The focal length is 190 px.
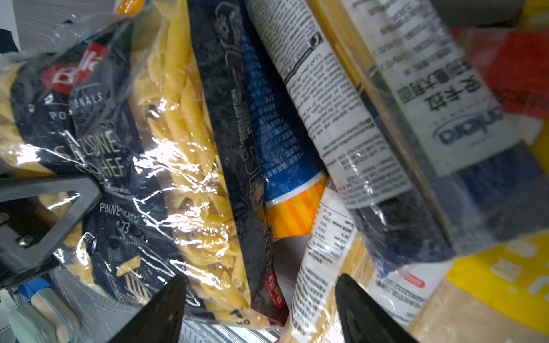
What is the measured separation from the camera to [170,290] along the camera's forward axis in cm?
7.9

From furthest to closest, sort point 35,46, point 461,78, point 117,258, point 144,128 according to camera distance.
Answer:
1. point 35,46
2. point 117,258
3. point 144,128
4. point 461,78

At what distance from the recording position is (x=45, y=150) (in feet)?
0.463

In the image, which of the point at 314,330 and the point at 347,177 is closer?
the point at 347,177

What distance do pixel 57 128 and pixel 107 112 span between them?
0.053 metres

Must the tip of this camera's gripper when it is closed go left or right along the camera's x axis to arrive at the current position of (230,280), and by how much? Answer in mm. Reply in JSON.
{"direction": "left", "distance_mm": 20}

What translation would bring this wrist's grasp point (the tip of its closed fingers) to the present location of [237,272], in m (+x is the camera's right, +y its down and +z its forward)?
(-0.015, 0.011, 0.031)

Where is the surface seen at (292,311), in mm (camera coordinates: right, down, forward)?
(24, 105, 155)

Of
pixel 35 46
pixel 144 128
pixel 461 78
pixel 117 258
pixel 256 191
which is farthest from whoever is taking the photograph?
pixel 35 46

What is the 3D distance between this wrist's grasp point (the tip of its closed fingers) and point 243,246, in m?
0.032

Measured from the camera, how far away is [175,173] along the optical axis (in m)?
0.114

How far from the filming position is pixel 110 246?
16.0 cm

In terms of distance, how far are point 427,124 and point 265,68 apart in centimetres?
10.2

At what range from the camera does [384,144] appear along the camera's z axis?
9.4 cm

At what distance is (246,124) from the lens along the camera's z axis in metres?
0.119

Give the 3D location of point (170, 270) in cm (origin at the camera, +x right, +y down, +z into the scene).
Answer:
(-6.6, 6.6, 13.9)

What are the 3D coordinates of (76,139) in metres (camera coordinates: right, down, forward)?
(-0.127, -0.021, 0.131)

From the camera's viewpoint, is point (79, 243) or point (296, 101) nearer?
point (296, 101)

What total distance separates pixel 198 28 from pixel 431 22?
10.9 cm

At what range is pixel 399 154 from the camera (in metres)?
0.092

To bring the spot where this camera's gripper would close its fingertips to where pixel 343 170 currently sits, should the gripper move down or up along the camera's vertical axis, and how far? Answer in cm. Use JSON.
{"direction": "up", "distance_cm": 5.1}

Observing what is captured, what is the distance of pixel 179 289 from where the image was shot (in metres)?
0.084

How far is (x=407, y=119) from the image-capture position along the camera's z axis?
0.294 feet

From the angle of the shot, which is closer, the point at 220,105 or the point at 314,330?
the point at 220,105

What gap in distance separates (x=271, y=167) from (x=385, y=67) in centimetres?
8.6

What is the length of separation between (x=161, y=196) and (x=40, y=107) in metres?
0.106

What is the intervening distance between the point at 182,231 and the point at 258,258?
0.177ft
